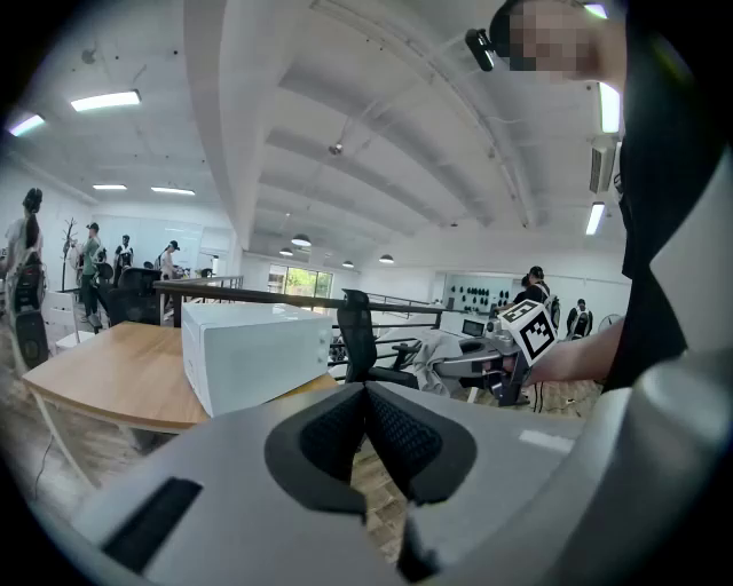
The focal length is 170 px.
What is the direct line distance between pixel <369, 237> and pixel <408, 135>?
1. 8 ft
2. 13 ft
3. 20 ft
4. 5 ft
2
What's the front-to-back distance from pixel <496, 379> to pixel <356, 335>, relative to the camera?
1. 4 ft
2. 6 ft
1
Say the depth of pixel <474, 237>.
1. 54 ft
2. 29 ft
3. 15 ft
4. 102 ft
3
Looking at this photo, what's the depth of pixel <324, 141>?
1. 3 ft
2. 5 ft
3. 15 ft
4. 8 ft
4
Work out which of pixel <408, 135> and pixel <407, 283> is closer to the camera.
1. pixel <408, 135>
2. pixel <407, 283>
1
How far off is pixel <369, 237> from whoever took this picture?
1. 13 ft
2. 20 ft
2
